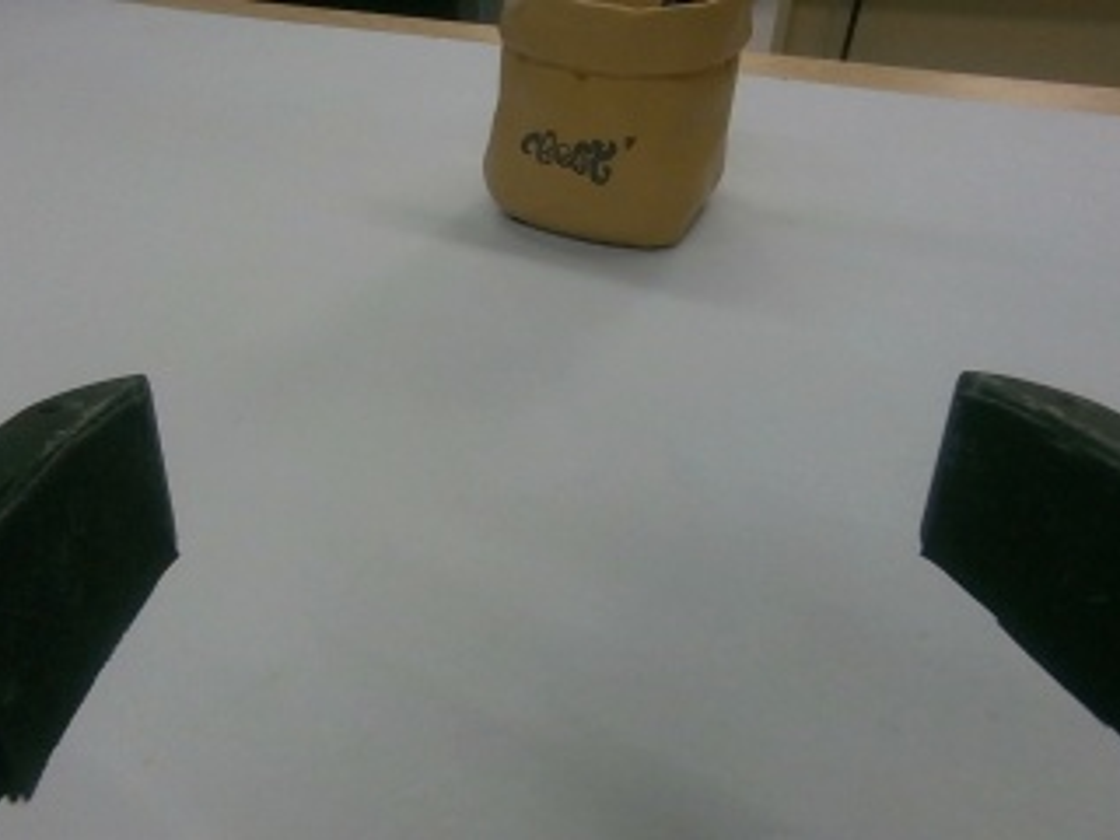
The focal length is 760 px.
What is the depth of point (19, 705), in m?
0.062
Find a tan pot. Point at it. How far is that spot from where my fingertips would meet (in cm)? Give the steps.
Where the fingertips would meet: at (552, 464), depth ~ 11.2 cm
Tan pot: at (614, 120), depth ~ 23.0 cm
Forward = object depth - fingertip depth = 23.0 - 11.2 = 11.8 cm
Right of the fingertips ~ 2.8 cm
Down from the fingertips ~ -9.7 cm
Straight-line distance = sqrt(forward**2 + right**2 + down**2) = sqrt(11.8**2 + 2.8**2 + (-9.7)**2) = 15.5 cm
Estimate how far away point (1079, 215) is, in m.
0.257
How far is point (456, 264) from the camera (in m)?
0.258
